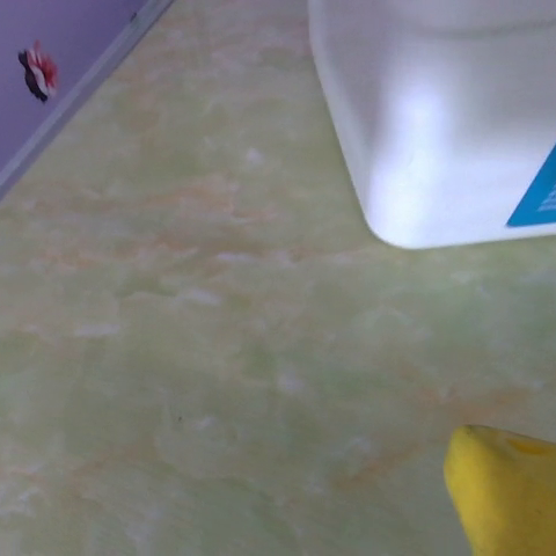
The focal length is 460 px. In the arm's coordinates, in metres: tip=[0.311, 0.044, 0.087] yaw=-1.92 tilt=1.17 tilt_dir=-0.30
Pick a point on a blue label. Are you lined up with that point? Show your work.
Blue label: at (553, 199)
Spot straight below the gripper: (245, 498)
Error right in the image ≈ 0.118 m
Error up in the image ≈ 0.090 m
Image right, in the arm's axes = (cos(yaw), sin(yaw)) = (cos(-1.92), sin(-1.92)) = (-0.342, -0.940)
Image up, in the arm's axes = (-sin(yaw), cos(yaw)) = (0.940, -0.342)
Move = error right · image right + error up · image up = 0.118 · (-0.342, -0.940) + 0.090 · (0.940, -0.342) = (0.044, -0.142) m
Target = tip + move = (0.311, 0.044) + (0.044, -0.142) = (0.355, -0.098) m
Distance to move = √(0.044² + (-0.142)²) = 0.149 m
Lined up (within 0.02 m)? 0.149 ≥ 0.02, so no
